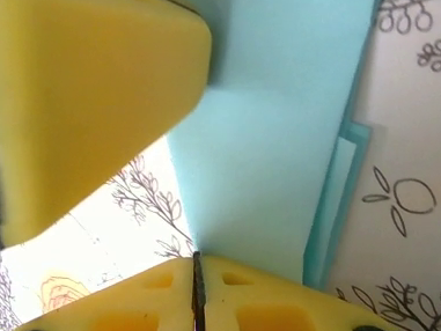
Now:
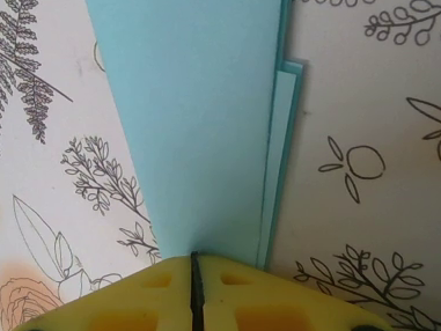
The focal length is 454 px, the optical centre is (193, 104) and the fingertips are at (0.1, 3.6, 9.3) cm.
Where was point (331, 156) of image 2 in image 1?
[377, 187]
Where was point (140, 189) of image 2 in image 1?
[177, 204]
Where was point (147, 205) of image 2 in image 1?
[188, 220]
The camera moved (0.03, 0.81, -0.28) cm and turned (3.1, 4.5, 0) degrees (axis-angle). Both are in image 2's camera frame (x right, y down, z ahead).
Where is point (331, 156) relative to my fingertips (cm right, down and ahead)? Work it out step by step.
Match in image 1: (377, 187)
Lens distortion: small
Corrected for the turn = (377, 187) rotated by (-3.1, -4.5, 0) degrees = (338, 210)
Shift in y = 210 - 156 = 54 px
Pixels from centre = 210 - 104 = 106 px
Depth = (focal length * move down - pixels from centre * move ahead) / shift = (454 * 0.81 - 106 * (-0.28)) / 54 = (367.74 - (-29.68)) / 54 = 397.42 / 54 = 7.4 cm
Right of the camera = (x - centre x) * depth / focal length = (331 - 193) * 7.4 / 454 = 2.2 cm
Down from the camera = (y - centre y) * depth / focal length = (156 - 104) * 7.4 / 454 = 0.8 cm
Offset = (right, down, depth) - fingertips = (2.2, 0.8, 7.4) - (0.1, 3.6, 9.3) = (2.1, -2.8, -1.9) cm
Between the fingers? no
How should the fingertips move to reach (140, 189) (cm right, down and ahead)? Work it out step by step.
Match in image 1: (177, 204)
Lens distortion: small
Corrected for the turn = (177, 204) rotated by (-3.1, -4.5, 0) degrees = (141, 231)
Shift in y = 231 - 189 = 42 px
Pixels from centre = 231 - 104 = 127 px
Depth = (focal length * move down - pixels from centre * move ahead) / shift = (454 * 0.81 - 127 * (-0.28)) / 42 = (367.74 - (-35.56)) / 42 = 403.3 / 42 = 9.6 cm
Right of the camera = (x - centre x) * depth / focal length = (140 - 193) * 9.6 / 454 = -1.1 cm
Down from the camera = (y - centre y) * depth / focal length = (189 - 104) * 9.6 / 454 = 1.8 cm
Offset = (right, down, depth) - fingertips = (-1.1, 1.8, 9.6) - (0.1, 3.6, 9.3) = (-1.2, -1.8, 0.3) cm
Between the fingers? maybe
